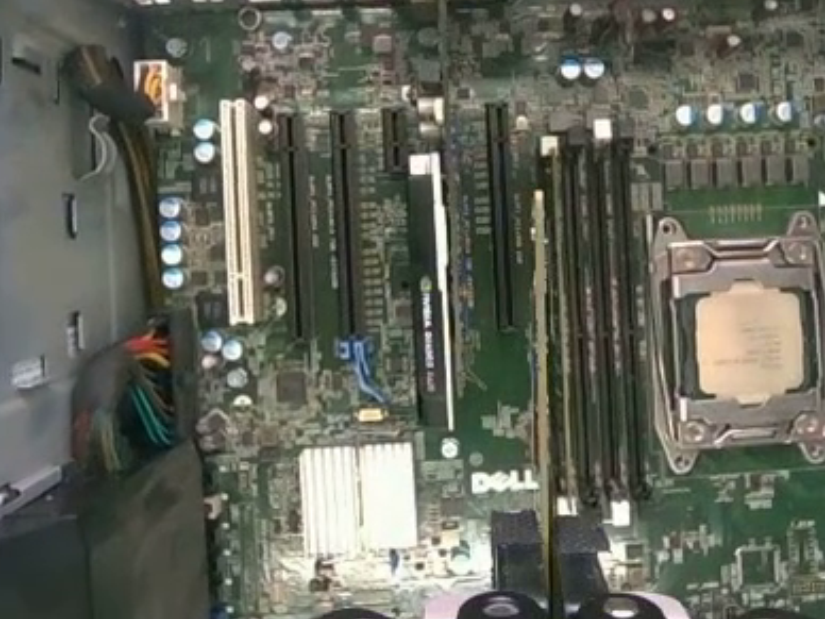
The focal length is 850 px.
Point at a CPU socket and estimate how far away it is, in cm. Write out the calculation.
Position in the image: (741, 307)
Opposite edges: (741, 239), (752, 443)
Span in the image = √((752 - 741)² + (443 - 239)²) = 204 px
True span ≈ 8.2 cm
Distance = focal length × true span / span in the image = 850 × 8.2 / 204 = 34.2 cm
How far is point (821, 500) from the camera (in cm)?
34.3
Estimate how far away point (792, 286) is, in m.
0.339
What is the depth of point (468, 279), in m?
0.338
